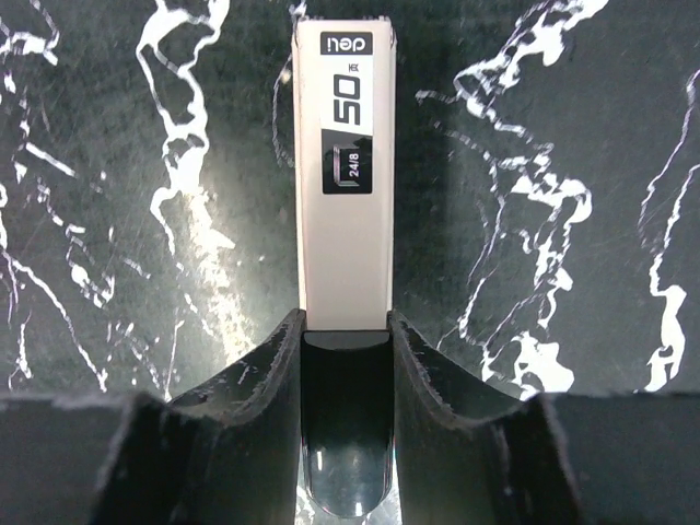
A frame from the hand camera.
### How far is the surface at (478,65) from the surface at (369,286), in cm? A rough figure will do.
Close to 8 cm.

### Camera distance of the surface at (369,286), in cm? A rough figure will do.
Somewhere near 13 cm.

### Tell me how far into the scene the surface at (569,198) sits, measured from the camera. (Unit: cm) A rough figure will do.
It's about 16 cm away.

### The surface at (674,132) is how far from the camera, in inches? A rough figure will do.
Its depth is about 6 in.

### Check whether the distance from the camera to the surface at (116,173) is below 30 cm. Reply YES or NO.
YES

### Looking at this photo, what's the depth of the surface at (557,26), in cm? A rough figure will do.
Close to 13 cm.

